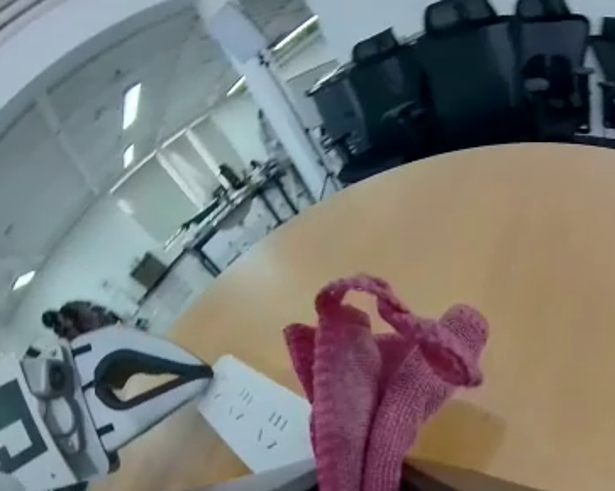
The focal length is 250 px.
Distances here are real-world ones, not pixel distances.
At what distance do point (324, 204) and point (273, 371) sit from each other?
13.25 inches

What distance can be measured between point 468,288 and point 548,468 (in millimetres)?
132

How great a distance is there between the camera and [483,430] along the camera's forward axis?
8.5 cm

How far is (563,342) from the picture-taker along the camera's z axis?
0.095m

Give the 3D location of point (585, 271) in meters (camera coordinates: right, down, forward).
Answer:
(0.192, 0.002, 0.120)

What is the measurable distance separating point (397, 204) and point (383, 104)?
155.2 centimetres

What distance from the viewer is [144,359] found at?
18.0 cm

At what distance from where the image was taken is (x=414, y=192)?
0.341m

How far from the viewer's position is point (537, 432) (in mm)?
69

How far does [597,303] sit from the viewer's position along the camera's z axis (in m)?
0.098

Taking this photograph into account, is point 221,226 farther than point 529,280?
Yes

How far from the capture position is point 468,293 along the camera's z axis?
16.3 cm

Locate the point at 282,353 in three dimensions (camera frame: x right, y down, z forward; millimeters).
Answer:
(-26, 95, 221)

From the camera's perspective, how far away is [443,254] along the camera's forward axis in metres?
0.211

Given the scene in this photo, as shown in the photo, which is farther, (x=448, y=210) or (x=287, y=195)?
(x=287, y=195)

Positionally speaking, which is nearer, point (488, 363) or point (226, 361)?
point (488, 363)

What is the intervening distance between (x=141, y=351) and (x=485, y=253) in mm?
289

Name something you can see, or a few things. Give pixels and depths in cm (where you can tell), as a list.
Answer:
- power strip (254, 419): 15.5 cm
- cloth (371, 378)
